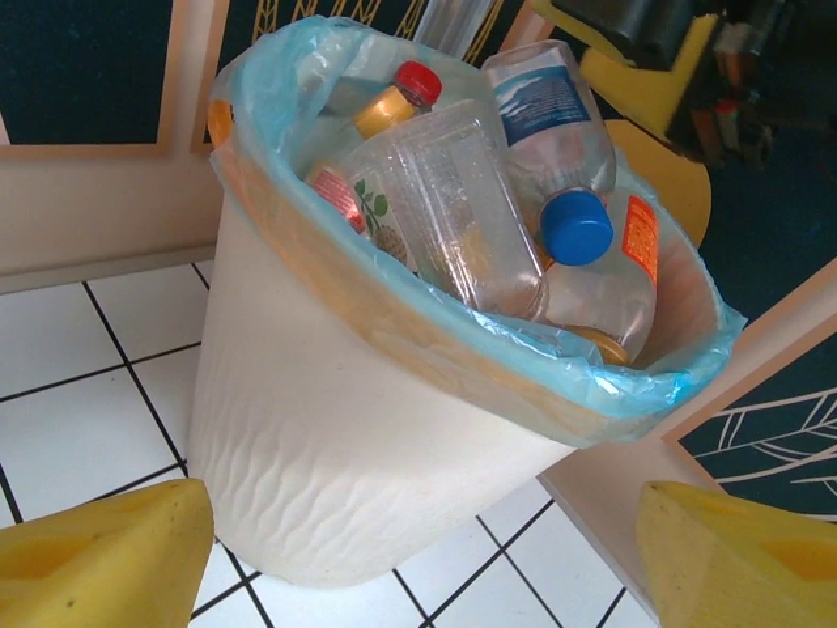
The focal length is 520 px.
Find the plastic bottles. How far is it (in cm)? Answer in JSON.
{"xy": [451, 216], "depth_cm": 22.0}
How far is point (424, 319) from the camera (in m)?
0.16
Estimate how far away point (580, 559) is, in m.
0.49
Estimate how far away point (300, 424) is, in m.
0.23
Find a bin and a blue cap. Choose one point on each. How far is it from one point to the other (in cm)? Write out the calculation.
Bin: pixel (366, 445), depth: about 22.1 cm
Blue cap: pixel (577, 226), depth: about 23.5 cm
Difference across the image: about 13.5 cm
Depth difference = 23.5 - 22.1 = 1.4 cm
Total distance = sqrt(difference across the image^2 + depth difference^2) = sqrt(13.5^2 + 1.4^2) = 13.6 cm
